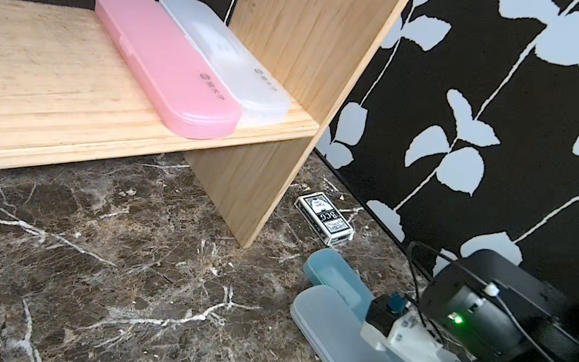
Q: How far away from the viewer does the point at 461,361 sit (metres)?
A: 0.362 metres.
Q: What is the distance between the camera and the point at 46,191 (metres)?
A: 0.426 metres.
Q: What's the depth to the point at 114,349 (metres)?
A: 0.342 metres.
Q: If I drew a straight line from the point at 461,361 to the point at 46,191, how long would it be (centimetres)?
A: 49.4 centimetres.
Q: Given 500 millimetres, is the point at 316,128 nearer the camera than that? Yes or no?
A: Yes.
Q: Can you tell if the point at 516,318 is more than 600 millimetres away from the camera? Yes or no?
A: No.
